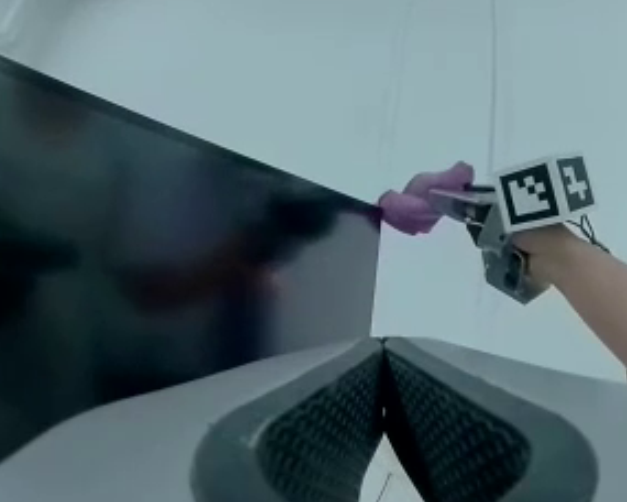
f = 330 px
**Camera distance of point 100,51? Give it in mm. Leave out the unit.**
1836

**Camera distance of point 137,289? Give it in mm. Leave out the unit.**
184

**Camera distance of point 240,102? Give it in mm. Leave out the unit.**
1219

